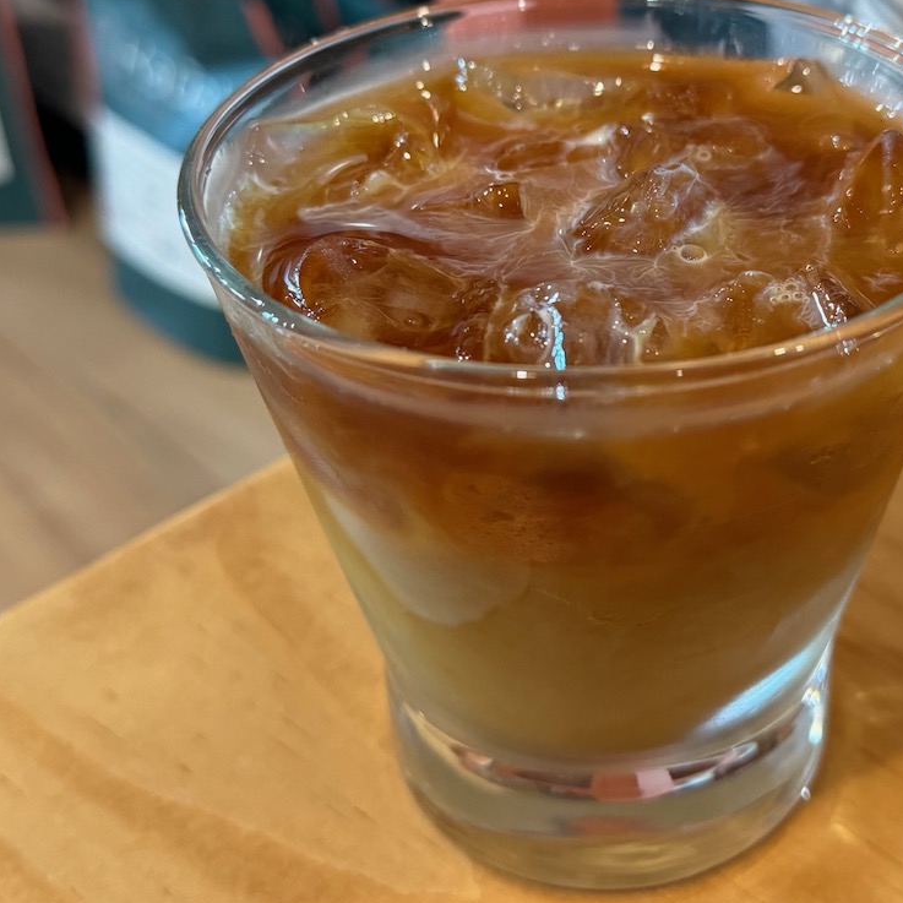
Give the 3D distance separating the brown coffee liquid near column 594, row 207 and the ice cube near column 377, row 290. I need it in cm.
3.3 centimeters
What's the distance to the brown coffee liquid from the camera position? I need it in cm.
26.8 centimeters
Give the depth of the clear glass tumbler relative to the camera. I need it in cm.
23.1 centimeters
